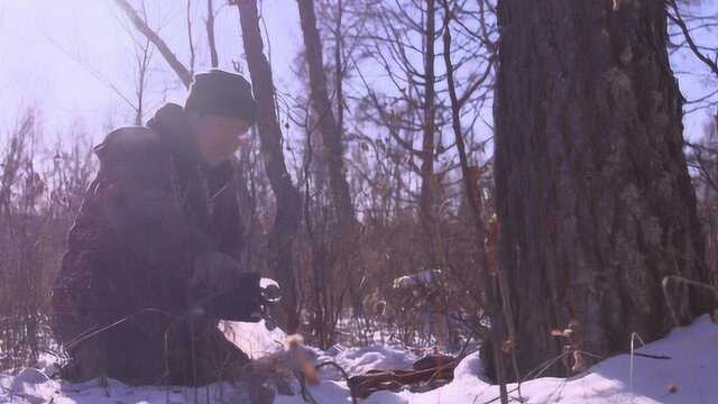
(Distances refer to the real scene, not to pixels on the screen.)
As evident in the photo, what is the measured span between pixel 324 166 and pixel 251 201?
421cm

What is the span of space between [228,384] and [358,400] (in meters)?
0.39

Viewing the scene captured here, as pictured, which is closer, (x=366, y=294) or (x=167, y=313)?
(x=167, y=313)

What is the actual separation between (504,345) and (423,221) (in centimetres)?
180

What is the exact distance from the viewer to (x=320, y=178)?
6.14 m

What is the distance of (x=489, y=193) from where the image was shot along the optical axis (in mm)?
3568

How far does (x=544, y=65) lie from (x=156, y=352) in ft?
5.11

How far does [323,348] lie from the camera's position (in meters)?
3.67

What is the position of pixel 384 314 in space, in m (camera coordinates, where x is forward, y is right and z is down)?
(3.90, 0.13, 0.59)

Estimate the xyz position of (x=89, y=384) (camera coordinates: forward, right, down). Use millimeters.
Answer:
(2453, -884, 597)

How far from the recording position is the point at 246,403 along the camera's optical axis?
6.67 ft

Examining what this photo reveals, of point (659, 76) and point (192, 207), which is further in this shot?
point (192, 207)

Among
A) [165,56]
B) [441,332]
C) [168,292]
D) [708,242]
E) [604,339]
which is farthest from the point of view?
[165,56]

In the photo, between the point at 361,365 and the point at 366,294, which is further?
the point at 366,294

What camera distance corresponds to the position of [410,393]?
229 cm

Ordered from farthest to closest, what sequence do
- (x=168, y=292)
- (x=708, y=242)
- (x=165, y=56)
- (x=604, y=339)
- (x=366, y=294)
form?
(x=165, y=56) → (x=366, y=294) → (x=708, y=242) → (x=168, y=292) → (x=604, y=339)

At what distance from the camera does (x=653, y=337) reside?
1.92 metres

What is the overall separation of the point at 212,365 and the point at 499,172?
107cm

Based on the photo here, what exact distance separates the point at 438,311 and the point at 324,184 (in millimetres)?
2093

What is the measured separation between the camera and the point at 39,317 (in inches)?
127

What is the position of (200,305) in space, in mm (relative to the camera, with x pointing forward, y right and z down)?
(2367, -502, 328)

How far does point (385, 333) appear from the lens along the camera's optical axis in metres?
4.19

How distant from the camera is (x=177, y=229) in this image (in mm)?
2463
